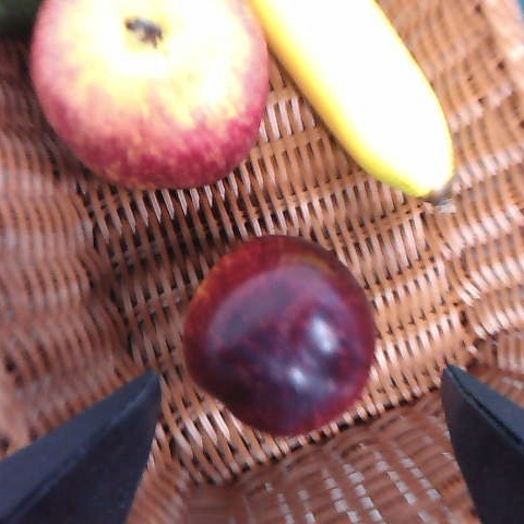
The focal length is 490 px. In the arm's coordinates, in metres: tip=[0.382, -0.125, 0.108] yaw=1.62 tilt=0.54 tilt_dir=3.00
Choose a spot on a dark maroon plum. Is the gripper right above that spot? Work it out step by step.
Dark maroon plum: pixel (281, 328)
Going straight down, the gripper lands at: (300, 378)
Gap right in the picture: about -0.005 m
Gap up in the picture: about 0.013 m
Picture right, in the arm's axes = (cos(yaw), sin(yaw)) = (cos(1.62), sin(1.62)) = (-0.049, 0.999)
Picture up, in the arm's axes = (-sin(yaw), cos(yaw)) = (-0.999, -0.049)
Move = gap right * picture right + gap up * picture up = -0.005 * (-0.049, 0.999) + 0.013 * (-0.999, -0.049) = (-0.013, -0.006) m
Target = tip + move = (0.382, -0.125) + (-0.013, -0.006) = (0.369, -0.131) m
Length of the move = sqrt((-0.013)^2 + (-0.006)^2) = 0.014 m
Lined up (within 0.02 m)? 0.014 < 0.02, so yes
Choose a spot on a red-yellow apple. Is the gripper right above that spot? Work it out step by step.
Red-yellow apple: pixel (153, 86)
Going straight down, the gripper lands at: (300, 378)
Gap right in the picture: about -0.039 m
Gap up in the picture: about 0.076 m
Picture right, in the arm's axes = (cos(yaw), sin(yaw)) = (cos(1.62), sin(1.62)) = (-0.049, 0.999)
Picture up, in the arm's axes = (-sin(yaw), cos(yaw)) = (-0.999, -0.049)
Move = gap right * picture right + gap up * picture up = -0.039 * (-0.049, 0.999) + 0.076 * (-0.999, -0.049) = (-0.074, -0.043) m
Target = tip + move = (0.382, -0.125) + (-0.074, -0.043) = (0.308, -0.168) m
Length of the move = sqrt((-0.074)^2 + (-0.043)^2) = 0.086 m
Lined up (within 0.02 m)? 0.086 >= 0.02, so no
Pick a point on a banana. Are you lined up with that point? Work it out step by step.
Banana: pixel (349, 62)
Going straight down, the gripper lands at: (300, 378)
Gap right in the picture: about 0.019 m
Gap up in the picture: about 0.103 m
Picture right, in the arm's axes = (cos(yaw), sin(yaw)) = (cos(1.62), sin(1.62)) = (-0.049, 0.999)
Picture up, in the arm's axes = (-sin(yaw), cos(yaw)) = (-0.999, -0.049)
Move = gap right * picture right + gap up * picture up = 0.019 * (-0.049, 0.999) + 0.103 * (-0.999, -0.049) = (-0.104, 0.014) m
Target = tip + move = (0.382, -0.125) + (-0.104, 0.014) = (0.278, -0.111) m
Length of the move = sqrt((-0.104)^2 + 0.014^2) = 0.105 m
Lined up (within 0.02 m)? 0.105 >= 0.02, so no
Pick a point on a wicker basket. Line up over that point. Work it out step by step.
Wicker basket: pixel (74, 272)
Going straight down, the gripper lands at: (300, 378)
Gap right in the picture: about -0.074 m
Gap up in the picture: about 0.035 m
Picture right, in the arm's axes = (cos(yaw), sin(yaw)) = (cos(1.62), sin(1.62)) = (-0.049, 0.999)
Picture up, in the arm's axes = (-sin(yaw), cos(yaw)) = (-0.999, -0.049)
Move = gap right * picture right + gap up * picture up = -0.074 * (-0.049, 0.999) + 0.035 * (-0.999, -0.049) = (-0.031, -0.076) m
Target = tip + move = (0.382, -0.125) + (-0.031, -0.076) = (0.351, -0.201) m
Length of the move = sqrt((-0.031)^2 + (-0.076)^2) = 0.082 m
Lined up before moving (within 0.02 m)? 0.082 >= 0.02, so no
